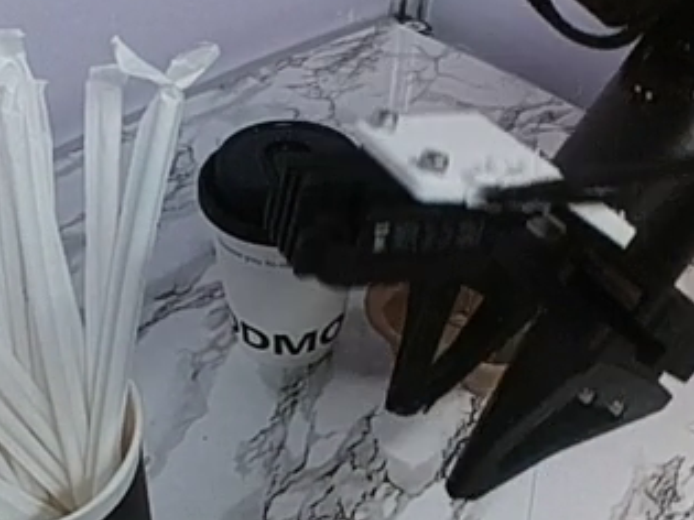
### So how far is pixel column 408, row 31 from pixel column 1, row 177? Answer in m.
0.613 metres

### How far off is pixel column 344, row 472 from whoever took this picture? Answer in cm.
37.0 centimetres

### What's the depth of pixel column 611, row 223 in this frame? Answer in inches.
7.6 inches

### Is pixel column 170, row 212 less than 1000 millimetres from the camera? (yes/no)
Yes

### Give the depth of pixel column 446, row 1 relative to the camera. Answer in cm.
82.4 centimetres

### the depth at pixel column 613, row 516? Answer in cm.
35.7 centimetres

